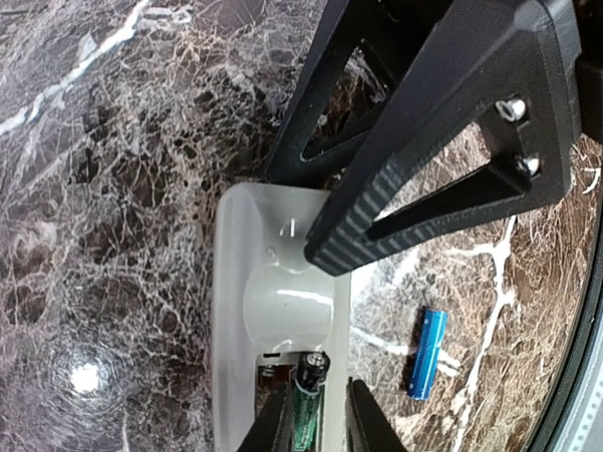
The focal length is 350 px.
For alignment with the remote control at (286, 313), is a rightward move of the end effector required? (Y/N) Answer: N
Measure how far the remote control at (286, 313) sits above or below the gripper's centerline in the wrist view. In centimetres, please. Roughly is fine. Answer: Estimate: 2 cm up.
How much distance separates the camera from the seated battery at (309, 386) in centimetres? Roughly is fine. Answer: The depth is 10 cm.
